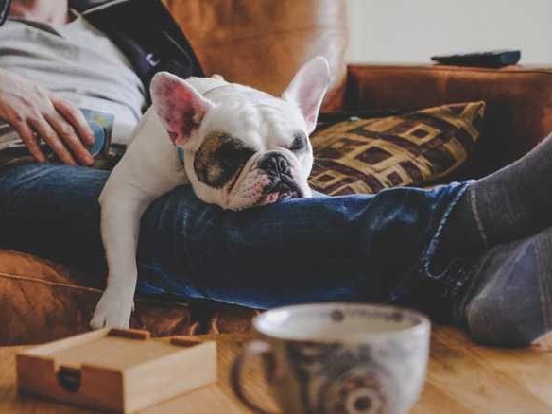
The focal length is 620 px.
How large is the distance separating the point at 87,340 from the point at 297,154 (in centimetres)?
62

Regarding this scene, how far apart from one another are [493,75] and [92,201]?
0.99 metres

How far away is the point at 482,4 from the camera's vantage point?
2.62 meters

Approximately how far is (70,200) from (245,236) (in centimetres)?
37

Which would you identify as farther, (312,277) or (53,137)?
(53,137)

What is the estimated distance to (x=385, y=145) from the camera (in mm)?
1357

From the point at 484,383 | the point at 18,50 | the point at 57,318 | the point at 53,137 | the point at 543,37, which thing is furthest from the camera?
the point at 543,37

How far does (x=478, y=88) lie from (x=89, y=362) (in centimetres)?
126

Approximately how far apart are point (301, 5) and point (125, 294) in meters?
1.13

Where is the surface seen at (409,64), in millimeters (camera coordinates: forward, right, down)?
(1726, 372, -395)

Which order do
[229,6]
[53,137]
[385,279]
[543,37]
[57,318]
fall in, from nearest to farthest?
[385,279], [57,318], [53,137], [229,6], [543,37]

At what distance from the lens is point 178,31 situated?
1.57 m

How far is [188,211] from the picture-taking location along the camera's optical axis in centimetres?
93

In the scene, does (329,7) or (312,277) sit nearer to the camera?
(312,277)

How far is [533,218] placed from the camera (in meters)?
0.69

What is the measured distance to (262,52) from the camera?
1.74 meters

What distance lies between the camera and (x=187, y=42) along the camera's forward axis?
1.58 meters

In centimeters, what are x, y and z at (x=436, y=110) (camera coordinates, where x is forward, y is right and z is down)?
(143, 37, -22)

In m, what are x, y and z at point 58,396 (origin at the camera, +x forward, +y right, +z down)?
(0.50, -0.18, 0.15)

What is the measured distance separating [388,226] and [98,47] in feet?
3.41

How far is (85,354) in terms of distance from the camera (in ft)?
1.76

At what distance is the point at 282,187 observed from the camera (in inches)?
38.7

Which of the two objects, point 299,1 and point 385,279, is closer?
point 385,279
